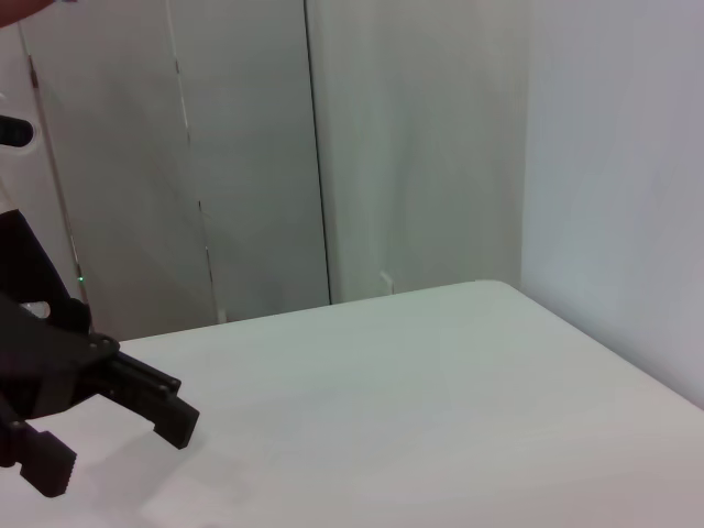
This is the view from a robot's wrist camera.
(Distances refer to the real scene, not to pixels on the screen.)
How far apart, point to point, are the spot at (604, 213) and the spot at (399, 437)? Roughly is fine. Use a full sentence.
In the real scene, the spot at (604, 213) and the spot at (399, 437) are separated by 11 inches, point to point.
How far does the spot at (535, 400) lie from the point of view of this shot? Roughly is fine. Use a full sentence.
The z-distance from the camera to the spot at (535, 400) is 22 inches.
Given the spot at (399, 437) and the spot at (604, 213), return the one closer to the camera. Use a full sentence.
Between the spot at (399, 437) and the spot at (604, 213), the one closer to the camera is the spot at (399, 437).
